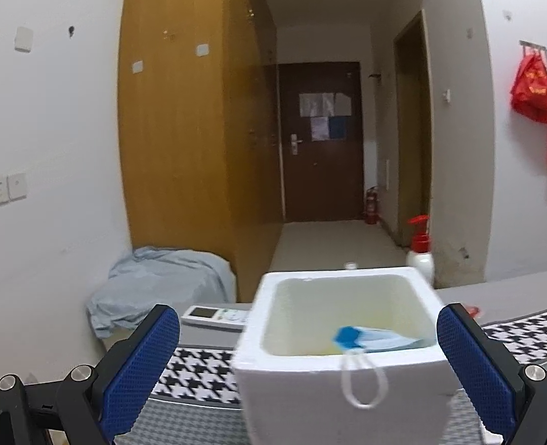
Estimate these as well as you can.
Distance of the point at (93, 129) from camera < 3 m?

yes

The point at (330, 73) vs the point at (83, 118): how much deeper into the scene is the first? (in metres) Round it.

2.4 m

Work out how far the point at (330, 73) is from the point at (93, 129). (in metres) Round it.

3.1 m

